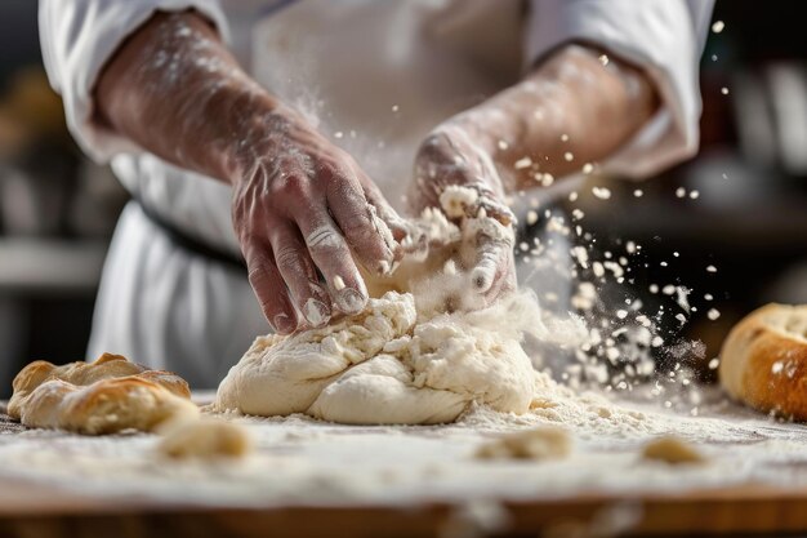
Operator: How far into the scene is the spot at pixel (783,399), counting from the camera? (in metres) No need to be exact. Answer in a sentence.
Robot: In this image, the depth of the spot at pixel (783,399) is roughly 1.51 metres.
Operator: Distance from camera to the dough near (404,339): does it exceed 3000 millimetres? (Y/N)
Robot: N
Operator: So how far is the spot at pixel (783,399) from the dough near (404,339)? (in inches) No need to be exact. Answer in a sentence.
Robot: A straight line from the spot at pixel (783,399) to the dough near (404,339) would be 15 inches long.
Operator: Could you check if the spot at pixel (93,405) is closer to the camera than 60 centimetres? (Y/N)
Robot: N
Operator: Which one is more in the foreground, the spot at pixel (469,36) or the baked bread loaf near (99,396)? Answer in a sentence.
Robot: Looking at the spot at pixel (469,36) and the baked bread loaf near (99,396), what sits nearer the lens is the baked bread loaf near (99,396).
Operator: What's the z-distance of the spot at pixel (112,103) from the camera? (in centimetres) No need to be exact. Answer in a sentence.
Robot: In camera coordinates, the spot at pixel (112,103) has a depth of 165 centimetres.
